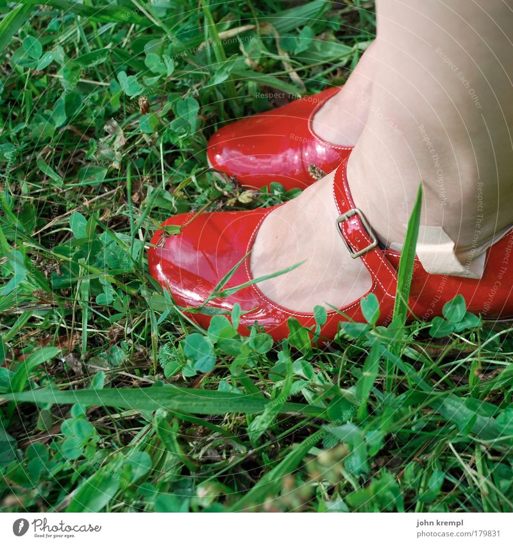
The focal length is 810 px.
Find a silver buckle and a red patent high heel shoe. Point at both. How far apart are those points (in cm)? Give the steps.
Silver buckle: at (367, 228), depth ≈ 45.9 cm
Red patent high heel shoe: at (276, 146), depth ≈ 56.8 cm
Gap across the image ≈ 8.0 cm
Depth gap = 56.8 - 45.9 = 10.9 cm
Distance = √(gap across the image² + depth gap²) = √(8.0² + 10.9²) = 13.5 cm
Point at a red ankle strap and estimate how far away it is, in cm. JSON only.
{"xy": [361, 234], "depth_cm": 46.0}
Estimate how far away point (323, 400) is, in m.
0.45
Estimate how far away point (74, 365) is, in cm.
49.7
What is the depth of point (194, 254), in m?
0.51
